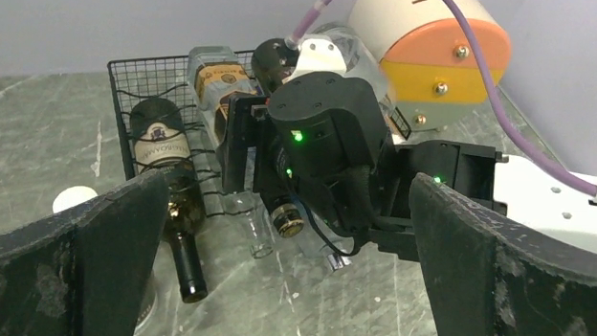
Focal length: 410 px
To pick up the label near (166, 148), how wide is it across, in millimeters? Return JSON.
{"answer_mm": 68}
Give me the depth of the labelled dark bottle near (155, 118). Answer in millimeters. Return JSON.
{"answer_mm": 582}
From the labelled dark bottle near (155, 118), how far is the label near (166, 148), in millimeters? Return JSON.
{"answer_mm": 62}
